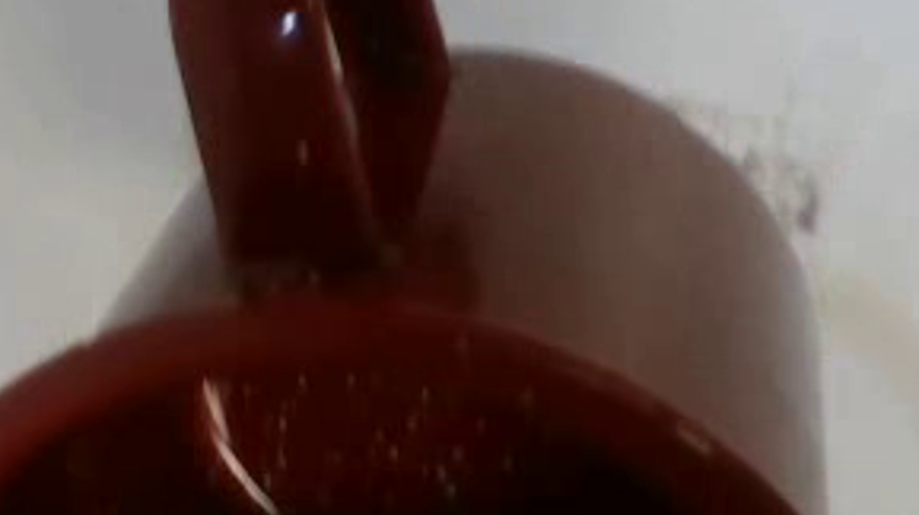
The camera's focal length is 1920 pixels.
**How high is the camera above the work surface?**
348 mm

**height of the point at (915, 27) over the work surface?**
0 mm

